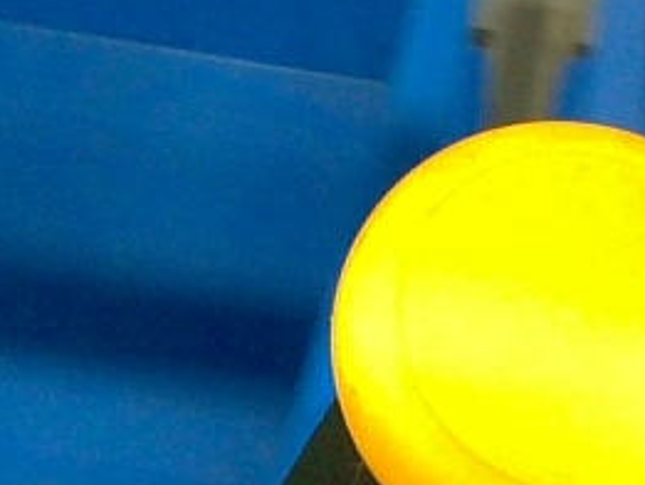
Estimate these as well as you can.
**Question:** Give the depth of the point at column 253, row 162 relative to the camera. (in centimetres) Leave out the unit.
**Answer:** 42.8

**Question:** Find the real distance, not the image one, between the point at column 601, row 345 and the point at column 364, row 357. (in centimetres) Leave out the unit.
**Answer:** 1.7

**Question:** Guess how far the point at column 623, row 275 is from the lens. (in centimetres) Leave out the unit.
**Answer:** 7.1

